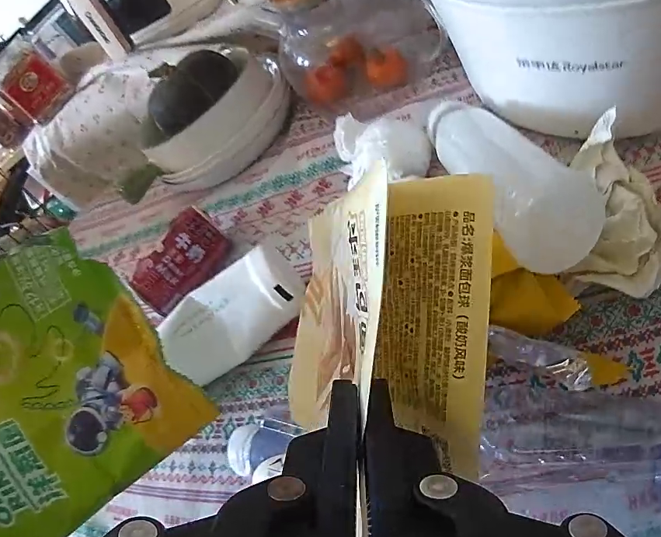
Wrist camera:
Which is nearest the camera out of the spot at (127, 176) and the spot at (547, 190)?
The spot at (547, 190) is closest.
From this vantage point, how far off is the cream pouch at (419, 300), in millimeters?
It's roughly 124 millimetres from the lens.
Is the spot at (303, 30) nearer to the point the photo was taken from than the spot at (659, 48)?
no
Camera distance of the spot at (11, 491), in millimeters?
166 millimetres, roughly.
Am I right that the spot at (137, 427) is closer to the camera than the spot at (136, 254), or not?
yes
